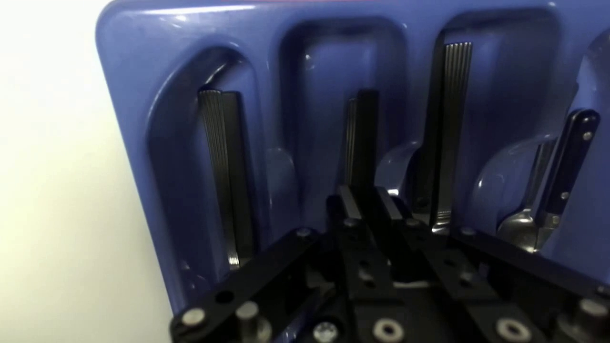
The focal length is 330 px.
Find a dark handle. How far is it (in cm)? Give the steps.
Pixel: (366, 138)
Edge pixels: (359, 188), (363, 90)
Span in the image = √((363 - 359)² + (188 - 90)²) = 98 px
Real span ≈ 4.8 cm
Depth = focal length · real span / span in the image = 330 · 4.8 / 98 = 16.2 cm
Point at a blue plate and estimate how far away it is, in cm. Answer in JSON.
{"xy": [143, 43], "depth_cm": 14.5}
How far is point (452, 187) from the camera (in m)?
0.22
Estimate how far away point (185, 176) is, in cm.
20.2
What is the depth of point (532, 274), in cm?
9.9
